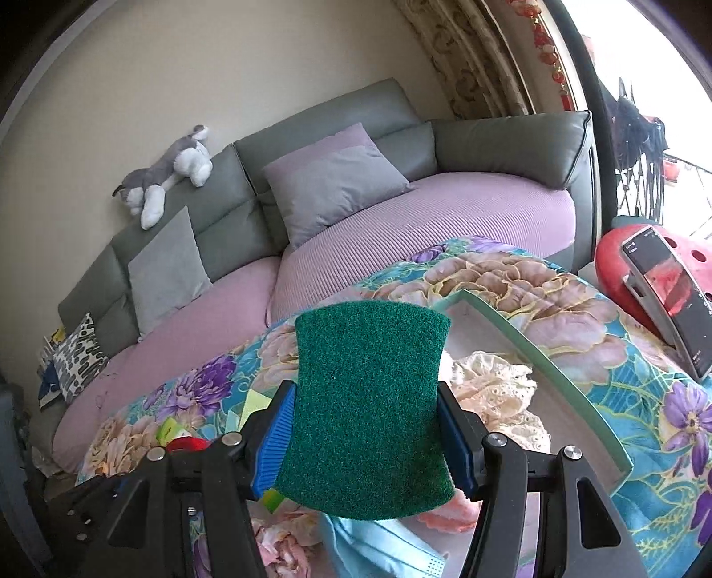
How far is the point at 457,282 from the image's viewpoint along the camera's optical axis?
1.077 ft

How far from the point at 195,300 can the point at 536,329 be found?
90.7 cm

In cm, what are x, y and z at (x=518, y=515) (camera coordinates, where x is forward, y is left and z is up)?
(4.3, -3.7, -4.7)

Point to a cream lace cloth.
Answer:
(494, 391)

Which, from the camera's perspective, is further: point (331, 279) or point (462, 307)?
point (331, 279)

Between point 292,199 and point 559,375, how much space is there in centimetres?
80.6

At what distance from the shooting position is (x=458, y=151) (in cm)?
81.0

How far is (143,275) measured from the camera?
81.0cm

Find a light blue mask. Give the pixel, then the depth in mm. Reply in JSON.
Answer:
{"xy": [378, 547], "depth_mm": 107}

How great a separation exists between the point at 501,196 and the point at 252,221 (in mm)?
839

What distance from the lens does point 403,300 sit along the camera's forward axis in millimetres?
353

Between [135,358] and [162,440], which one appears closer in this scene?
[162,440]

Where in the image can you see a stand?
[650, 302]

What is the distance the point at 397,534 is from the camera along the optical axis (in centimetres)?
11.5

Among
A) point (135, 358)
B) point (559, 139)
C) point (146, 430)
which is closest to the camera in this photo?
point (146, 430)

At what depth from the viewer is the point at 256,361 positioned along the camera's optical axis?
38.3cm

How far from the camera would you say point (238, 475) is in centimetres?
6.3

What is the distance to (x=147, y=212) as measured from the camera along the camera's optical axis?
81.9 cm

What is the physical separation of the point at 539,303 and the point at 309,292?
40.1cm

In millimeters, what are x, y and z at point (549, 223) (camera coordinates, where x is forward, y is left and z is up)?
(500, -437, 211)
